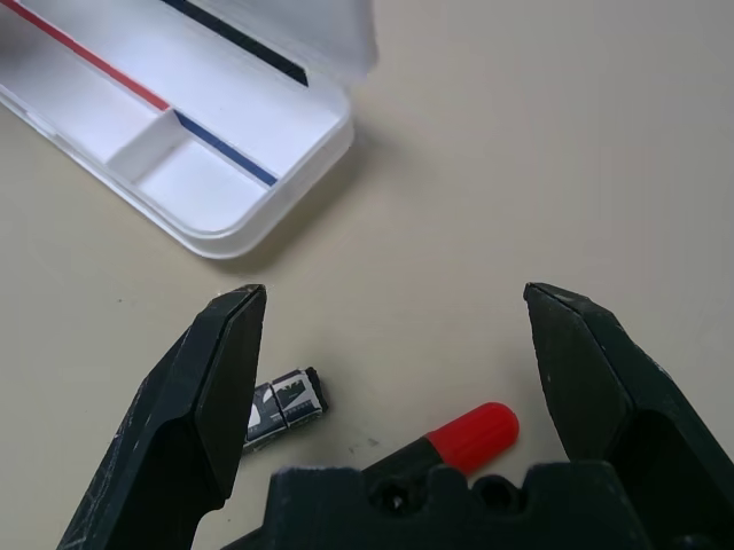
Prompt: Please tell me the depth of the point at [508, 117] as seen from the camera. Spell it out.
Response: Two hundred thirty-five millimetres

Prompt: The point at [497, 141] or the marker at pixel [470, 438]: which one is nearer the camera?
Response: The marker at pixel [470, 438]

Prompt: Tell me which of the point at [358, 383] and the point at [515, 78] is more distant from the lens.
Response: The point at [515, 78]

Prompt: Say the depth of the point at [210, 314]. Spell it out.
Response: Ninety-eight millimetres

Prompt: Compare the point at [330, 402] with the point at [721, 157]: which one is closer to the camera?
Response: The point at [330, 402]

